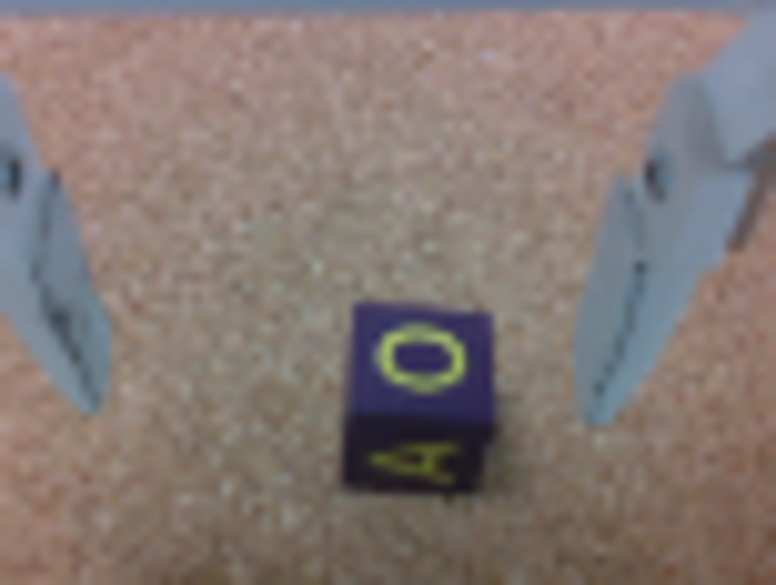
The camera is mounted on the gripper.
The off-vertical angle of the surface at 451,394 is 86 degrees.
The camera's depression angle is 47 degrees.
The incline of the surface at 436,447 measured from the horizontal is 88 degrees.
